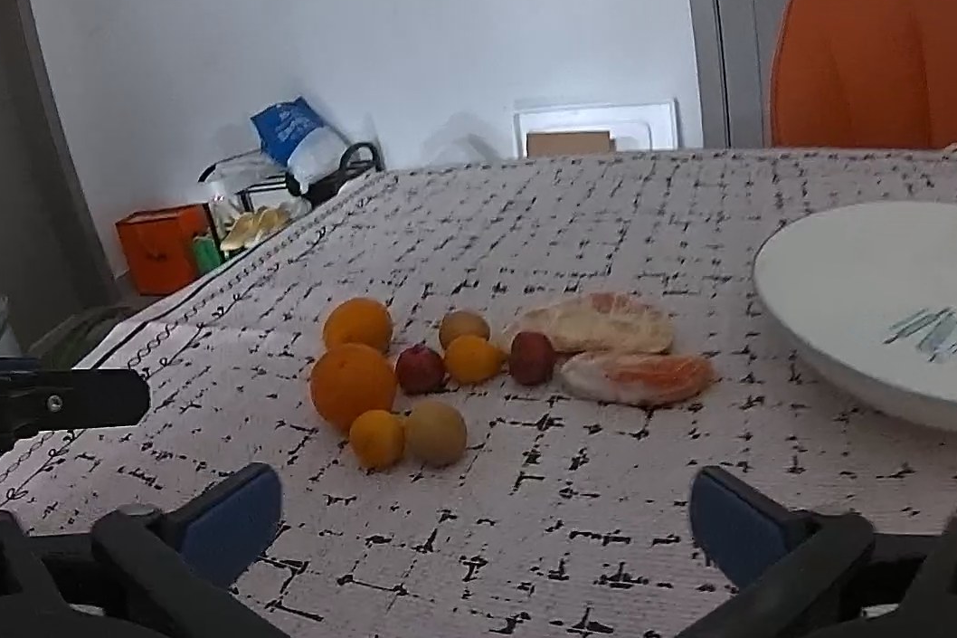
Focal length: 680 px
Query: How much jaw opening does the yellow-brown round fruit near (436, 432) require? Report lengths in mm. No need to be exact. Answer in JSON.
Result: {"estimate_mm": 26}
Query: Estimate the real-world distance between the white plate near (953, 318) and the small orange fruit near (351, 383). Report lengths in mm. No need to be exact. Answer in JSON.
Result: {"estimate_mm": 303}
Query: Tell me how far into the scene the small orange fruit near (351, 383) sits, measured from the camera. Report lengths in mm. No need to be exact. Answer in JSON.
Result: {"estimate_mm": 300}
